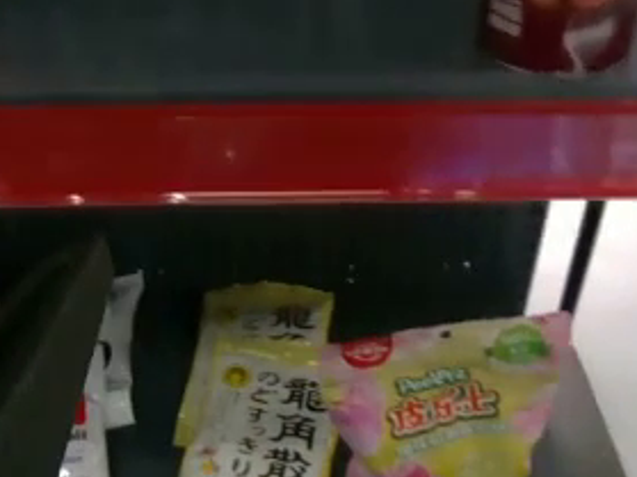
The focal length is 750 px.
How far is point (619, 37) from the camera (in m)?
0.30
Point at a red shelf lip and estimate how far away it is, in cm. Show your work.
Pixel: (418, 149)
Opposite edges: (193, 103), (194, 201)
Span in the image = √((194 − 193)² + (201 − 103)²) = 98 px
True span ≈ 3.8 cm
Depth = focal length × true span / span in the image = 750 × 3.8 / 98 = 29.1 cm
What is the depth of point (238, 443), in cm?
64.6
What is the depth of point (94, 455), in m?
0.64
